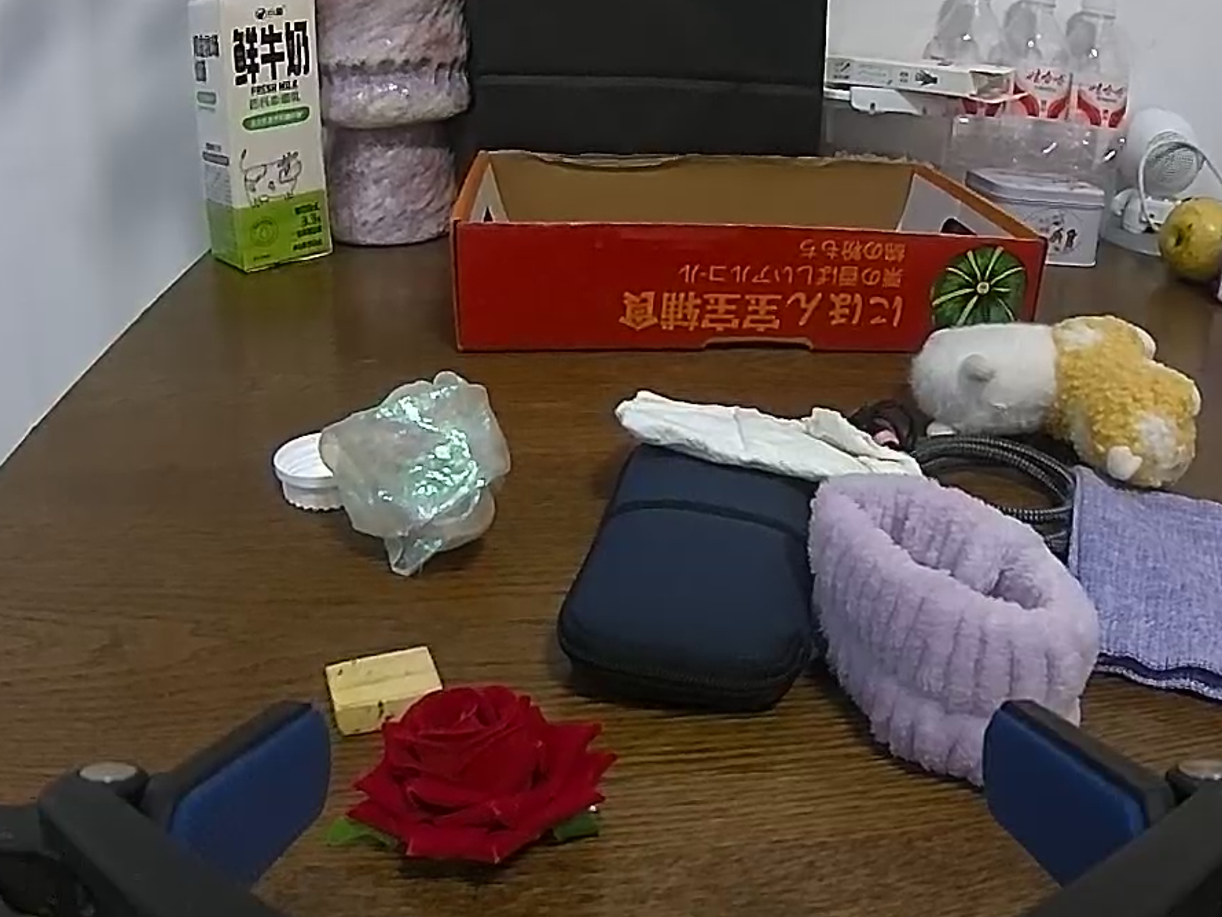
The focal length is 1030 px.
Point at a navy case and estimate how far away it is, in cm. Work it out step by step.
Position in the image: (689, 605)
Edges: (584, 562), (813, 615)
Apparent size = √((813 - 584)² + (615 - 562)²) = 235 px
Real size ≈ 7.0 cm
Depth = focal length × real size / apparent size = 1030 × 7.0 / 235 = 30.7 cm
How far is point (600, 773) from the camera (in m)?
0.244
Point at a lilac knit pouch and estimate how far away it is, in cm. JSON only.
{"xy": [949, 611], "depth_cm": 24.8}
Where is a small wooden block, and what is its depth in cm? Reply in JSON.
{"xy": [369, 692], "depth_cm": 27.1}
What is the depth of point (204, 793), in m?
0.104
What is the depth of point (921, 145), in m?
0.744
